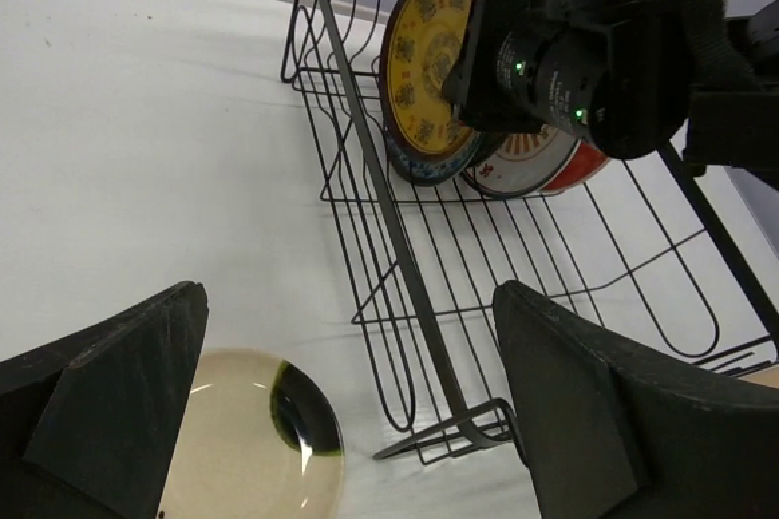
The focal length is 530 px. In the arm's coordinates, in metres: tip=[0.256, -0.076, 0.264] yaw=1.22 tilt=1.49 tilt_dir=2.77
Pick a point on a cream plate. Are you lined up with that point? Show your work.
Cream plate: pixel (254, 478)
Where the gripper would land if lowered straight down: (229, 459)
Gap right in the picture ~ 0.019 m
Gap up in the picture ~ -0.010 m
Picture right, in the arm's axes = (cos(yaw), sin(yaw)) = (cos(1.22), sin(1.22)) = (0.344, 0.939)
Picture up, in the arm's axes = (-sin(yaw), cos(yaw)) = (-0.939, 0.344)
Move = gap right * picture right + gap up * picture up = 0.019 * (0.344, 0.939) + (-0.010) * (-0.939, 0.344) = (0.016, 0.014) m
Target = tip + move = (0.256, -0.076) + (0.016, 0.014) = (0.272, -0.062) m
Distance to move = sqrt(0.016**2 + 0.014**2) = 0.021 m
Lined up (within 0.02 m)? 0.021 >= 0.02, so no
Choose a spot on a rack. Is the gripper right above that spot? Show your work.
Rack: pixel (427, 252)
Where the gripper would land if lowered straight down: (229, 459)
Gap right in the picture ~ 0.159 m
Gap up in the picture ~ 0.198 m
Picture right, in the arm's axes = (cos(yaw), sin(yaw)) = (cos(1.22), sin(1.22)) = (0.344, 0.939)
Picture up, in the arm's axes = (-sin(yaw), cos(yaw)) = (-0.939, 0.344)
Move = gap right * picture right + gap up * picture up = 0.159 * (0.344, 0.939) + 0.198 * (-0.939, 0.344) = (-0.131, 0.217) m
Target = tip + move = (0.256, -0.076) + (-0.131, 0.217) = (0.125, 0.141) m
Distance to move = sqrt((-0.131)**2 + 0.217**2) = 0.253 m
Lined up (within 0.02 m)? 0.253 >= 0.02, so no
